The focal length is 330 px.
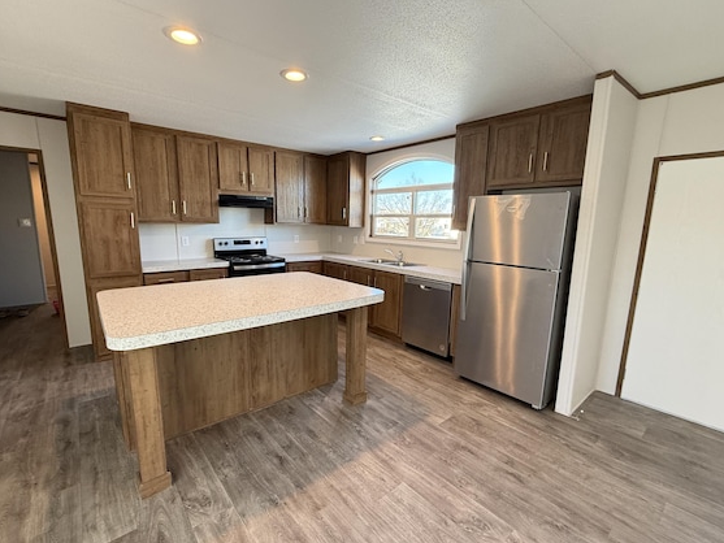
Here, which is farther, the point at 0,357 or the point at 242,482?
the point at 0,357

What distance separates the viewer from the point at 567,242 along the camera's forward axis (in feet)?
8.11

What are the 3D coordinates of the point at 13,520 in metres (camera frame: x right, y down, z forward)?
(-1.67, 1.20, 1.51)

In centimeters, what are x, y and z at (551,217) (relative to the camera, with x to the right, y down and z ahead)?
(137, -39, 245)

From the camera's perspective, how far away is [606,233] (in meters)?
2.62

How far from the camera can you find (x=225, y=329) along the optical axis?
5.52 feet

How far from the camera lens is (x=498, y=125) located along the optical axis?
123 inches

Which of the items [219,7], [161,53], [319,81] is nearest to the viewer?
[219,7]

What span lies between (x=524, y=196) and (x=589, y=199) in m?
0.41

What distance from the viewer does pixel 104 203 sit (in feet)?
10.1

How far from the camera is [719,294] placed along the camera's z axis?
8.07 feet

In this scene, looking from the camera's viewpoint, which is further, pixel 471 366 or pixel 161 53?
pixel 471 366

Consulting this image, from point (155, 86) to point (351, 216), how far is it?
2865 millimetres

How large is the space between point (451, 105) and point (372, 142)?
1.54 m

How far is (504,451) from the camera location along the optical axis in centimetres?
217

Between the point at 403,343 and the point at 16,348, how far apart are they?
4.31 m

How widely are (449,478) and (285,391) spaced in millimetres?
1377

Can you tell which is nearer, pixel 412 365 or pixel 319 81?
pixel 319 81

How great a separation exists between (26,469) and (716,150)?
4.88 meters

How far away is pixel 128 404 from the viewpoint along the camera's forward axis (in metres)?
1.96

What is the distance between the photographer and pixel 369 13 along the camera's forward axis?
1612mm

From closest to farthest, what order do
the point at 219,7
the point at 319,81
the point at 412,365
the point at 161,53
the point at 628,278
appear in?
the point at 219,7, the point at 161,53, the point at 319,81, the point at 628,278, the point at 412,365

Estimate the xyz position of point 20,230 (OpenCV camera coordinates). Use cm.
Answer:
(-551, -65, 512)
